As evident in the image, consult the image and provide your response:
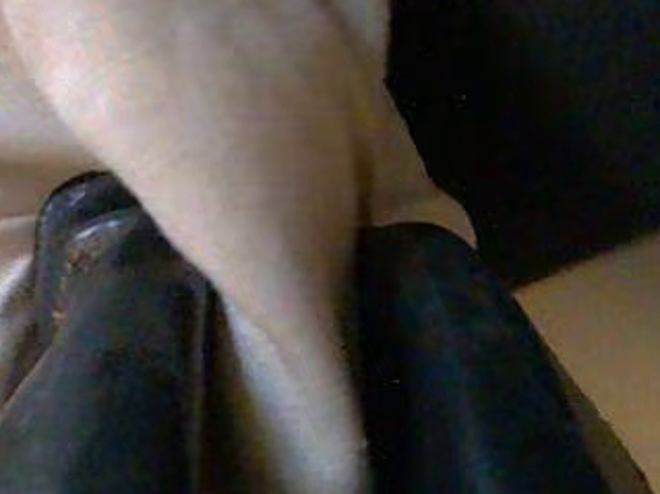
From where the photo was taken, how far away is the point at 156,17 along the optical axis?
0.07m

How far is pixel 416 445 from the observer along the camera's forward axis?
6.5cm

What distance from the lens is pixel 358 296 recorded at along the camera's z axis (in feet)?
0.24

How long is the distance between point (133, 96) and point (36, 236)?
3.0 cm

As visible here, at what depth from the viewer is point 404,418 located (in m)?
0.07

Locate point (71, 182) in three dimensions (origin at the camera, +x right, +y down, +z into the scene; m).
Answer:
(-0.027, -0.007, 0.086)

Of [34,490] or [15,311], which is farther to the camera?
[15,311]

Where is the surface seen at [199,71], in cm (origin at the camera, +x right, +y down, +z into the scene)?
(-1.0, -1.4, 6.5)

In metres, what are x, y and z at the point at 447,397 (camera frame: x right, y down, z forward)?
(0.009, 0.011, 0.064)

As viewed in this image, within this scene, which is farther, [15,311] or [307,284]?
[15,311]

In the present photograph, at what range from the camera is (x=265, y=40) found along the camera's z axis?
70 mm

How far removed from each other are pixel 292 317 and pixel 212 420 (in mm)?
12

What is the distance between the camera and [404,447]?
66 millimetres

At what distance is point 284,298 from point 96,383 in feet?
0.05

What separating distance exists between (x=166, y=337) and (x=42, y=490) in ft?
0.05

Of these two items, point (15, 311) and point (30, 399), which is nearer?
point (30, 399)

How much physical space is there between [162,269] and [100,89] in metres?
0.01

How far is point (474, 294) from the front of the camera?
0.07m

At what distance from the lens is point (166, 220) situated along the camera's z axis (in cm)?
6.6

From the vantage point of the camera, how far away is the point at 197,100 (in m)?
0.07
